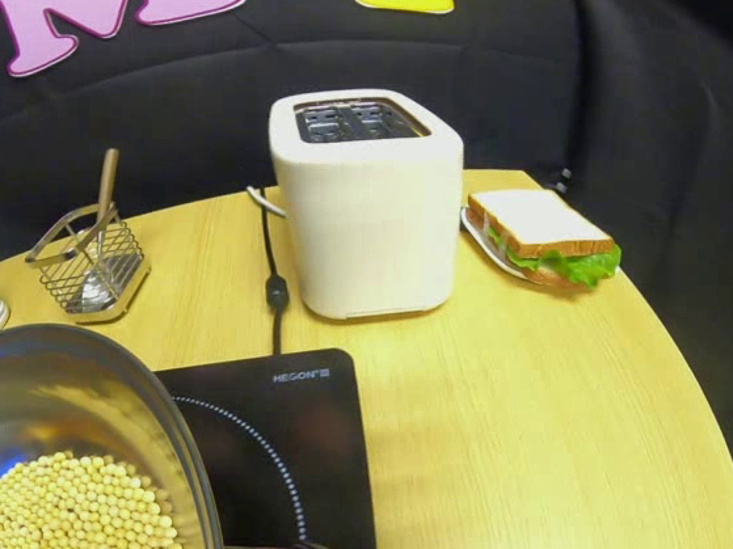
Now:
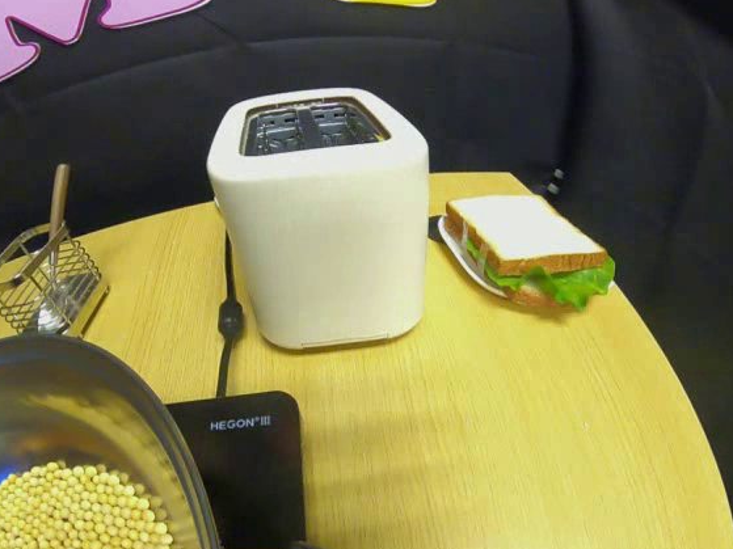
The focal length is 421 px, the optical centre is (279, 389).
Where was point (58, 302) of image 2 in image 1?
[104, 278]
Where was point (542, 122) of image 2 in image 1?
[551, 123]
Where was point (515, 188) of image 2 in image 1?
[529, 184]
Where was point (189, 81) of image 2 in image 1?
[222, 78]
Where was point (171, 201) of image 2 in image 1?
[205, 190]
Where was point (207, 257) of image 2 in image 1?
[246, 241]
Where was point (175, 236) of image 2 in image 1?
[211, 223]
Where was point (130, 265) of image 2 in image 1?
[169, 248]
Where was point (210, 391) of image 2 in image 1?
[265, 351]
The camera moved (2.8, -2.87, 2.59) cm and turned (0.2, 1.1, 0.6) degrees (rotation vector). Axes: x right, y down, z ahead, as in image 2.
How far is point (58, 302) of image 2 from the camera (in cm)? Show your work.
In image 1: (104, 278)
Lens distortion: too large to triangulate
Depth by eye ≈ 35.8 cm
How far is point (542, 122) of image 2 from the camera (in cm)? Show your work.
In image 1: (551, 123)
Lens distortion: too large to triangulate
Depth by eye ≈ 48.9 cm
